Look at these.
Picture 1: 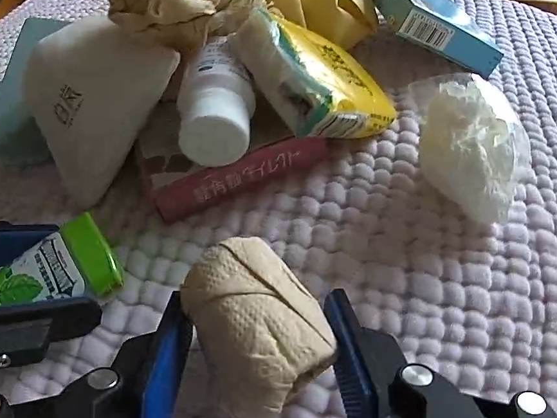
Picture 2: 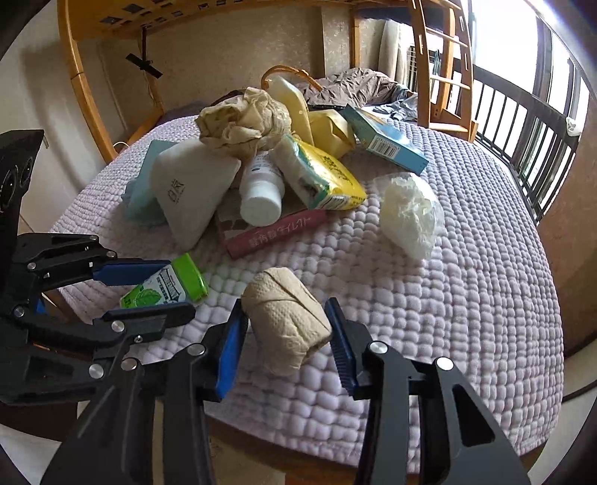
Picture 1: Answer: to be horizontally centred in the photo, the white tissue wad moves left.
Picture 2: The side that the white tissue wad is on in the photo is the right.
